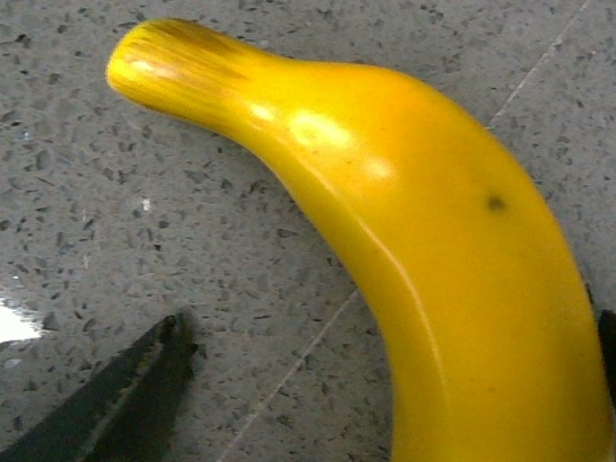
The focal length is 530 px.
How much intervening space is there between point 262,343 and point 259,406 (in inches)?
0.51

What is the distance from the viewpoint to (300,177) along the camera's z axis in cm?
9.0

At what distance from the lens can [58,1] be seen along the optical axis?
103 mm

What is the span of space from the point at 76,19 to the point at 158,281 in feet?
0.180

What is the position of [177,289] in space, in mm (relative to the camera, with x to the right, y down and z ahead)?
(-26, 12, 108)

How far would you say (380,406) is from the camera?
11.7 cm

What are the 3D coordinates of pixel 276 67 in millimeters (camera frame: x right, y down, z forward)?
(-6, -29, 92)

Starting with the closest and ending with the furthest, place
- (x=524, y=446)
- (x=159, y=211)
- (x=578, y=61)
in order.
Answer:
1. (x=524, y=446)
2. (x=159, y=211)
3. (x=578, y=61)

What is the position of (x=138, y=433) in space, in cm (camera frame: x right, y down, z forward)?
(-2.6, 3.1, 8.2)

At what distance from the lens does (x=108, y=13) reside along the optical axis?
10.6cm

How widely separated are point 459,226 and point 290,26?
0.061m

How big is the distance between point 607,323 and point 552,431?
2.5cm

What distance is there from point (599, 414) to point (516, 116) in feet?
0.239

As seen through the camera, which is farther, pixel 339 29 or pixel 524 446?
pixel 339 29

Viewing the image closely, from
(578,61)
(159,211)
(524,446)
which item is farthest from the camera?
(578,61)

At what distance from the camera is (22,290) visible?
10.1 centimetres

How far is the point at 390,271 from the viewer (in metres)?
0.086

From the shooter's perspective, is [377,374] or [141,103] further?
[377,374]

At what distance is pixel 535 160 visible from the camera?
0.424ft

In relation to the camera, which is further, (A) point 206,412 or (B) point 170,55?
(A) point 206,412

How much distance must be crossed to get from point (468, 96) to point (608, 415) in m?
0.075

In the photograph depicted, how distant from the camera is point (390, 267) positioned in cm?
8.5

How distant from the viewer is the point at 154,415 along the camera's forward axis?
8.7 centimetres
